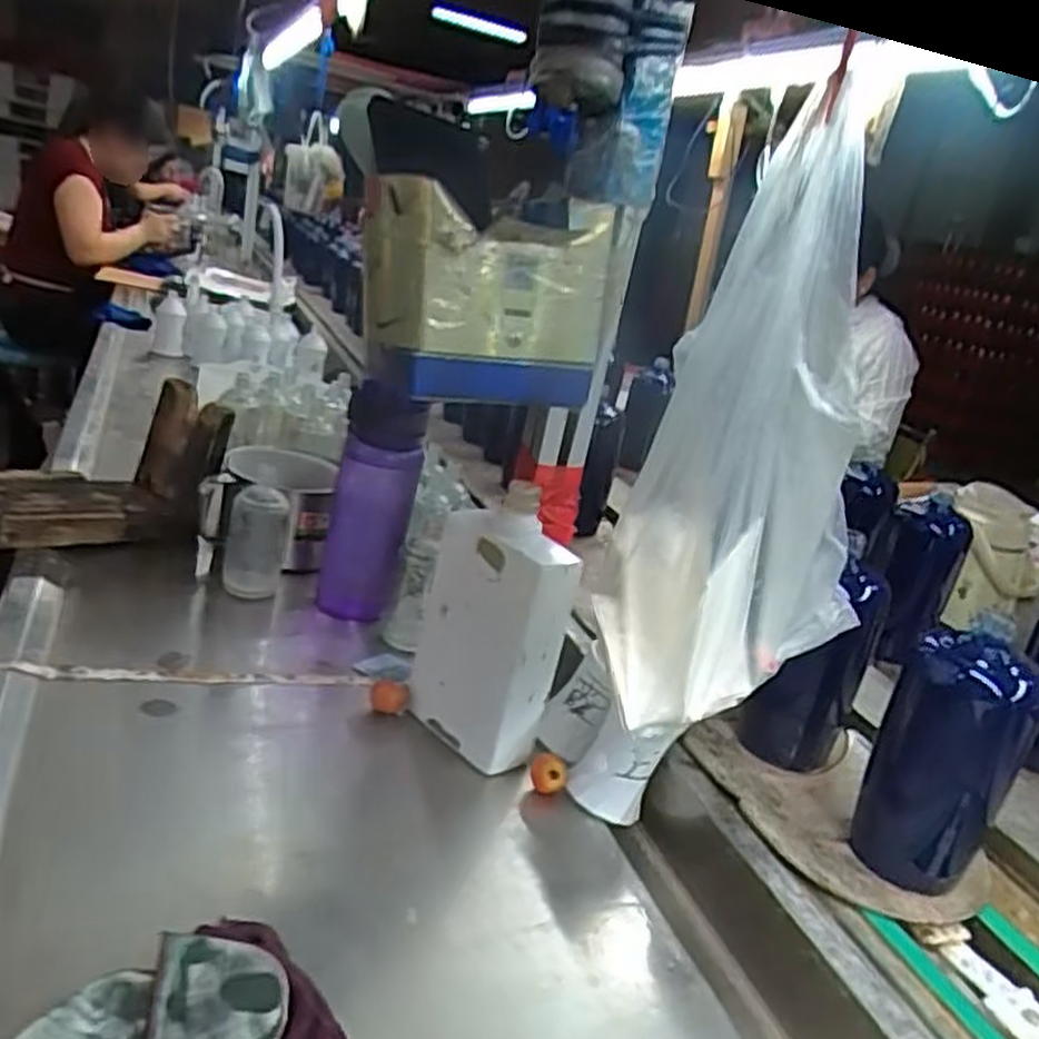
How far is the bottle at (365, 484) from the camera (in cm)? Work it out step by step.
Edges: (395, 387), (351, 620)
Actual size ≈ 21.8 cm
Size in pixels = sqrt((395 - 351)^2 + (620 - 387)^2) = 237 px
Focal length ≈ 880 px
Distance from the camera = focal length * actual size / size in pixels = 880 * 21.8 / 237 = 80.9 cm
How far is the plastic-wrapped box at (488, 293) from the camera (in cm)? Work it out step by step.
Edges: (364, 289), (606, 289)
Actual size ≈ 16.8 cm
Size in pixels = 606 - 364 = 242 px
Distance from the camera = focal length * actual size / size in pixels = 880 * 16.8 / 242 = 61.1 cm
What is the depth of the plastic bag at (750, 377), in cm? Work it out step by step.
Edges: (813, 88), (804, 654)
Actual size ≈ 30.8 cm
Size in pixels = sqrt((813 - 804)^2 + (654 - 88)^2) = 566 px
Distance from the camera = focal length * actual size / size in pixels = 880 * 30.8 / 566 = 47.9 cm
